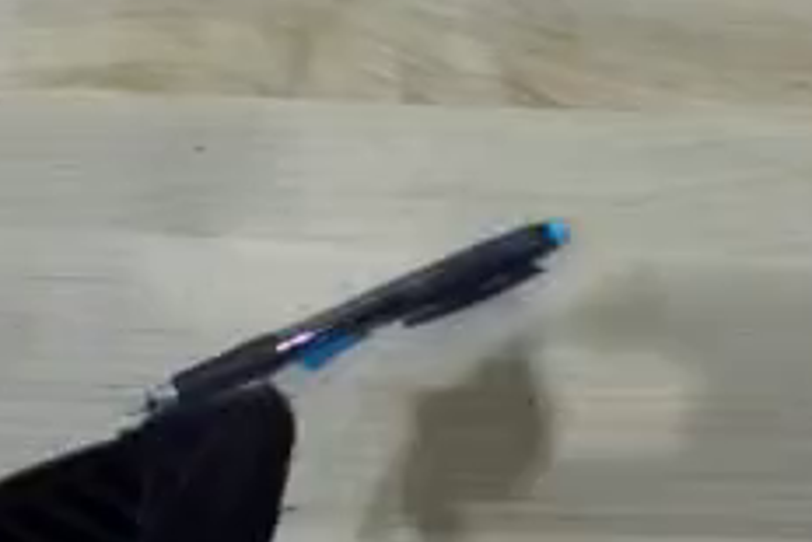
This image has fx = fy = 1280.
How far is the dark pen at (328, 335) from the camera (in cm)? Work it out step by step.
Actual size ≈ 14.5 cm
Edge pixels: (147, 412), (570, 234)
Apparent size = sqrt((570 - 147)^2 + (412 - 234)^2) = 459 px
Distance from the camera = focal length * actual size / apparent size = 1280 * 14.5 / 459 = 40.4 cm
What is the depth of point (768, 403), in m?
0.41
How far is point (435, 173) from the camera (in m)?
0.41
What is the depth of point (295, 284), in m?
0.41
